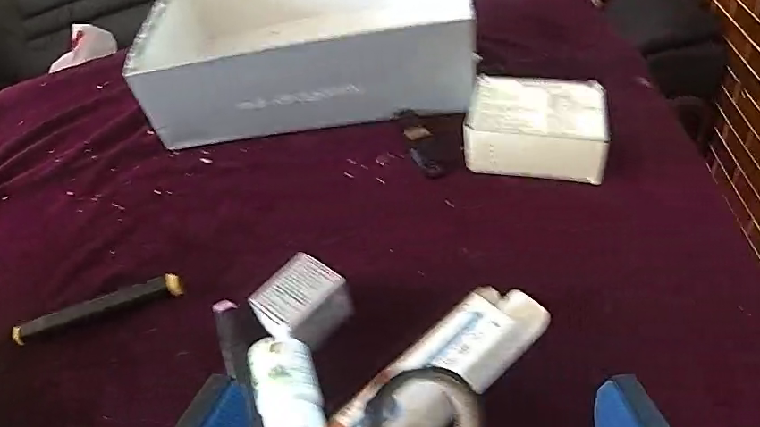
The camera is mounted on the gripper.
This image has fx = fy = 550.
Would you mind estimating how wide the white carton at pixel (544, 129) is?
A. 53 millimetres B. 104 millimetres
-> B
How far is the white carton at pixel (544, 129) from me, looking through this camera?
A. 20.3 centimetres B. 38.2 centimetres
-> B
